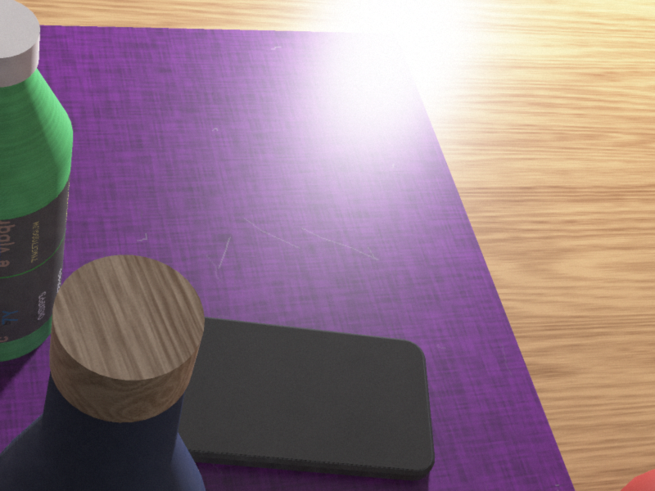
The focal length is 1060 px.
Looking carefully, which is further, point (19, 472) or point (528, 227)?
point (528, 227)

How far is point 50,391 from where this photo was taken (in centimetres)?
22.7

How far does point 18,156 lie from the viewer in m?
0.366

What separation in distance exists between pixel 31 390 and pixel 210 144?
172mm

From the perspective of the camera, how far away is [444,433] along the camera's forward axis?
19.21 inches

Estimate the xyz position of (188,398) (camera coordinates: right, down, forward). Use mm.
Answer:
(-60, 66, 458)

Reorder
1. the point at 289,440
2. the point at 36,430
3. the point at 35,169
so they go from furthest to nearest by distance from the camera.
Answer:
1. the point at 289,440
2. the point at 35,169
3. the point at 36,430

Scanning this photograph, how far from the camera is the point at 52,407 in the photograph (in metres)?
0.227

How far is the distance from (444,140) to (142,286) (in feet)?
1.349

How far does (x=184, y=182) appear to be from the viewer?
542 millimetres

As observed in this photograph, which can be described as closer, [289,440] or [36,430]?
[36,430]

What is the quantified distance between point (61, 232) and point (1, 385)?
78 mm

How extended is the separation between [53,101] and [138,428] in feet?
0.622

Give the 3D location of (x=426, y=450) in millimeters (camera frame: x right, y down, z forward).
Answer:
(44, 91, 470)

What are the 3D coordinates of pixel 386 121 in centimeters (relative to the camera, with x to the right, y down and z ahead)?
(3.3, -7.1, 60.5)

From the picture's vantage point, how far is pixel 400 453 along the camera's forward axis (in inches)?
18.36

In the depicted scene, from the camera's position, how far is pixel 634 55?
0.704 metres

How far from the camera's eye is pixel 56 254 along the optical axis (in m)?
0.425

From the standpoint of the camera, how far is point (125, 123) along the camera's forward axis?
1.826ft

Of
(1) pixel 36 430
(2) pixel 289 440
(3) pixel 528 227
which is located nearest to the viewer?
(1) pixel 36 430

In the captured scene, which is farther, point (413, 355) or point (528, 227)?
point (528, 227)

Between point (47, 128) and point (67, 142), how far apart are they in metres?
0.014

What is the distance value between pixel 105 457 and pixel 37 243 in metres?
0.191
